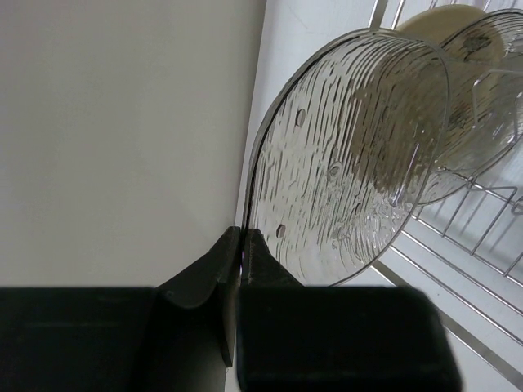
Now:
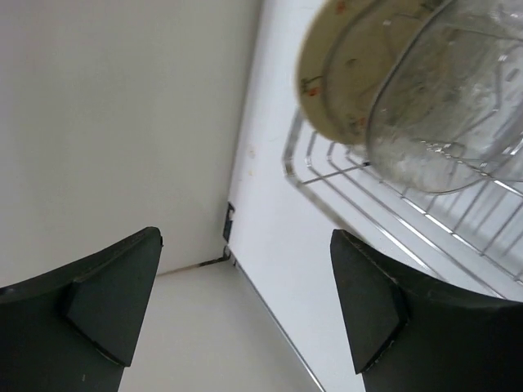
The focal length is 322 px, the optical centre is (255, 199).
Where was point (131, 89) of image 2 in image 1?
[132, 128]
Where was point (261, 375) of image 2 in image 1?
out of view
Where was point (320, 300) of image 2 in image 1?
hidden
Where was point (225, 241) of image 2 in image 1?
hidden
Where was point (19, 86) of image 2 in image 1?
[12, 140]
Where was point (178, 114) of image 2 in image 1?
[181, 147]
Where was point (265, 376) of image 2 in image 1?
out of view
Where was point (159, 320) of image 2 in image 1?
hidden
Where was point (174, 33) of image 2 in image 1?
[173, 65]
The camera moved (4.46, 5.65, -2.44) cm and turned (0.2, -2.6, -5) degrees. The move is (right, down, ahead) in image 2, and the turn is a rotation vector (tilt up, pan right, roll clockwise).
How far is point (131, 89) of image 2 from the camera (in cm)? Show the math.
Same point in image 1: (132, 128)
Lens distortion: small
With the camera's turn undone = (132, 128) rotated by (-0.2, 2.6, 5) degrees = (155, 121)
Disparity in y = 121 - 89 = 32 px
Pixels from centre = 121 - 199 = -78 px
Depth = (focal length * move down - pixels from centre * move ahead) / disparity = (322 * 5.65 - (-78) * (-2.44)) / 32 = (1819.3 - 190.32) / 32 = 1628.98 / 32 = 50.9 cm
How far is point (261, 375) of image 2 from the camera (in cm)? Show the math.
Same point in image 1: out of view, so can't triangulate
Depth by eye ~ 63.1 cm
